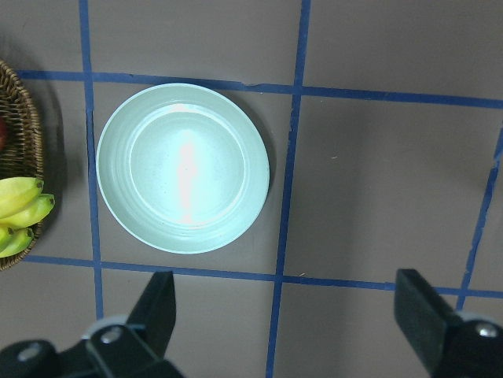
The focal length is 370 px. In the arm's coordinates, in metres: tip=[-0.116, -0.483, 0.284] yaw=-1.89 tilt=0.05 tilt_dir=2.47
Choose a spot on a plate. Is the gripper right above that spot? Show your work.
Plate: pixel (182, 163)
Spot straight below the gripper: (277, 160)
Offset right in the image ≈ -0.110 m
Offset up in the image ≈ -0.001 m
Image right, in the arm's axes = (cos(yaw), sin(yaw)) = (cos(-1.89), sin(-1.89)) = (-0.314, -0.949)
Image up, in the arm's axes = (-sin(yaw), cos(yaw)) = (0.949, -0.314)
Move = offset right · image right + offset up · image up = -0.110 · (-0.314, -0.949) + (-0.001) · (0.949, -0.314) = (0.034, 0.105) m
Goal = tip + move = (-0.116, -0.483) + (0.034, 0.105) = (-0.082, -0.378) m
Distance to move = √(0.034² + 0.105²) = 0.110 m
Lined up (within 0.02 m)? 0.110 ≥ 0.02, so no
